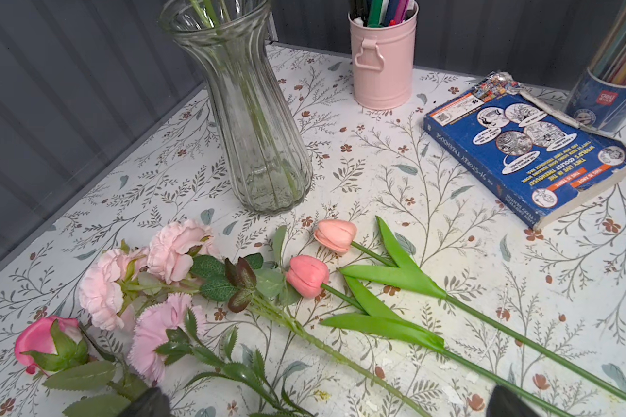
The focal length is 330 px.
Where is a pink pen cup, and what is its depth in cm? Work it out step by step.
Location: (380, 46)
Edge pixels: (384, 27), (389, 108)
Apparent size = √((389 − 384)² + (108 − 27)²) = 81 px
Physical size ≈ 10.7 cm
Depth = focal length × physical size / apparent size = 330 × 10.7 / 81 = 43.6 cm
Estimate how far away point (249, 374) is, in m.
0.27
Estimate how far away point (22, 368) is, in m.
0.34
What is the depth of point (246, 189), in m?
0.38
